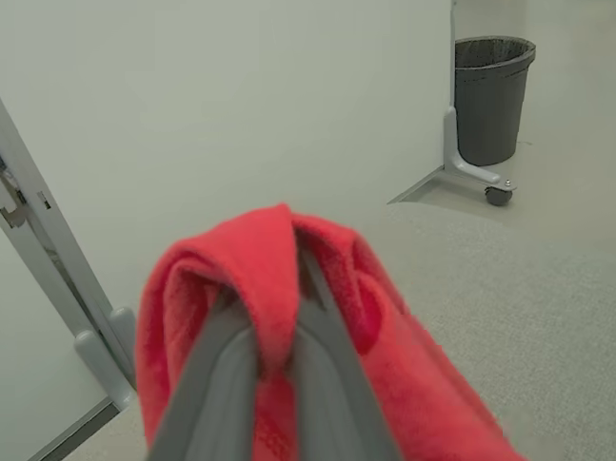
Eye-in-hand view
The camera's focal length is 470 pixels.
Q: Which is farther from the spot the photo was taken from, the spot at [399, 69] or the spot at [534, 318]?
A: spot at [399, 69]
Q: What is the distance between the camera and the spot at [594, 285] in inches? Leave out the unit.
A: 21.6
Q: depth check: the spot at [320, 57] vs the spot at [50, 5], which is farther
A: spot at [320, 57]
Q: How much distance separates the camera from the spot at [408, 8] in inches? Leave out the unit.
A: 42.9
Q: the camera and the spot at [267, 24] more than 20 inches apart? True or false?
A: true
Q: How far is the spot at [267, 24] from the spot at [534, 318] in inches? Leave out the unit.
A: 25.4
